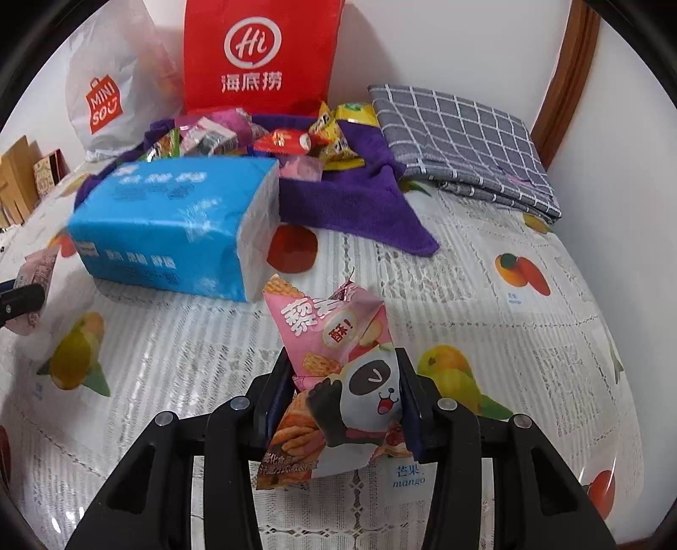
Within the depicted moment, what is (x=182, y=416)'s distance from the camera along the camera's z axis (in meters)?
0.10

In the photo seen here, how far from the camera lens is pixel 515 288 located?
20.3 cm

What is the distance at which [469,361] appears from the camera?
0.15 metres

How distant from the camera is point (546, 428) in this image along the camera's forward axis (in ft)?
0.39

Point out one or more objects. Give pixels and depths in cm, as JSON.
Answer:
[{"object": "blue tissue pack", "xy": [178, 229], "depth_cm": 11.2}]

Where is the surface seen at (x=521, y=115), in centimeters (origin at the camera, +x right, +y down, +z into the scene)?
(38.7, -37.6, 37.2)

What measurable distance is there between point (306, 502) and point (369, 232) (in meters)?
0.19

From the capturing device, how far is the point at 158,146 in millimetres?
176

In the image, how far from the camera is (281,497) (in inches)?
3.44

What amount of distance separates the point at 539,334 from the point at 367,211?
0.588ft

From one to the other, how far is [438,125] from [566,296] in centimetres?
30.8

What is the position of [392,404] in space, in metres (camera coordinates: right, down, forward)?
(0.016, 0.039, 0.081)

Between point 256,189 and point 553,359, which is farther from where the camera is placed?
point 553,359

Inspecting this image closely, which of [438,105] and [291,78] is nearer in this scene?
[291,78]

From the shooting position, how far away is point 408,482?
9.9 cm

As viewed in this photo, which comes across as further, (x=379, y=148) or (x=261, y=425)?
(x=379, y=148)

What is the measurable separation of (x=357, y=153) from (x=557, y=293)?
29.0cm

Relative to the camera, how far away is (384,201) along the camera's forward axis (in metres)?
0.19
